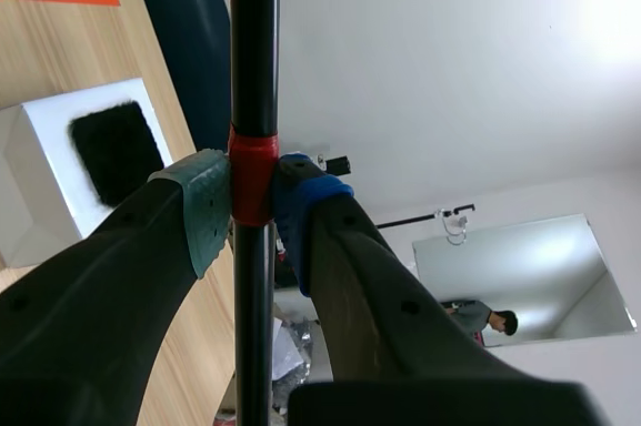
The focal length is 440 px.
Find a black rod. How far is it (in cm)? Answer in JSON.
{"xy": [254, 253], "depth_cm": 11.9}
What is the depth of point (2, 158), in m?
0.303
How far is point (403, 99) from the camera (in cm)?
183.5
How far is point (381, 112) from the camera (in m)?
1.896
